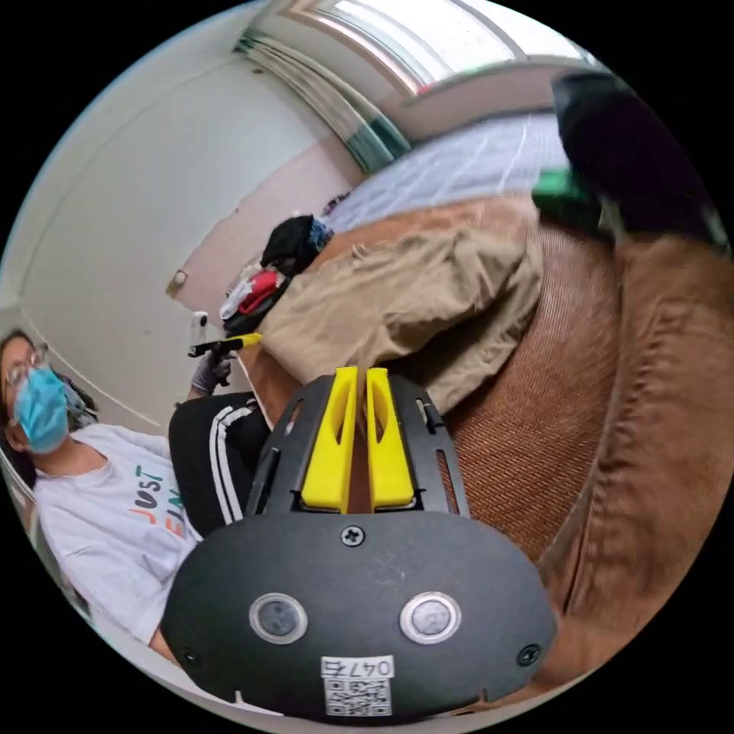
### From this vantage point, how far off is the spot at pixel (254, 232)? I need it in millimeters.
Around 1574 millimeters.

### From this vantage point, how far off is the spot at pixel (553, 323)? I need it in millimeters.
Around 204 millimeters.

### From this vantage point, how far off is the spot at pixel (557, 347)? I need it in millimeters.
Around 193 millimeters.

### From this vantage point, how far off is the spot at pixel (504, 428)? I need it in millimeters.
Around 204 millimeters.

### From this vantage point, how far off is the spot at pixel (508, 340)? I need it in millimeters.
Around 231 millimeters.

